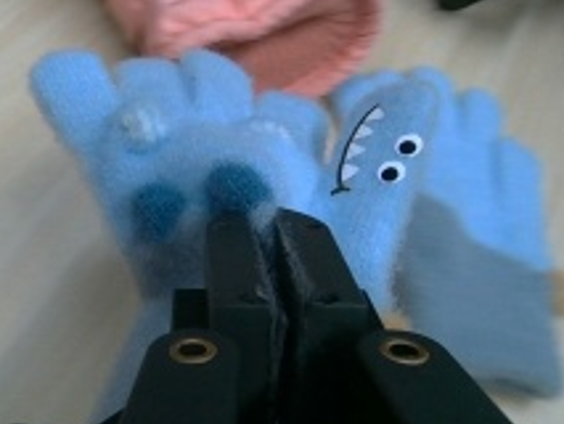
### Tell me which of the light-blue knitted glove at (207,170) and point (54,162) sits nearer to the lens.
light-blue knitted glove at (207,170)

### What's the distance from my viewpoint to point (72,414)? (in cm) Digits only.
15.8

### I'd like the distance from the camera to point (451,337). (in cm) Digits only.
19.0

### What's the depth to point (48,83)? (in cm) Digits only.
12.6

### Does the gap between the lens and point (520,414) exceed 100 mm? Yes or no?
Yes.

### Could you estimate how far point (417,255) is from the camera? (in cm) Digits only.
20.4

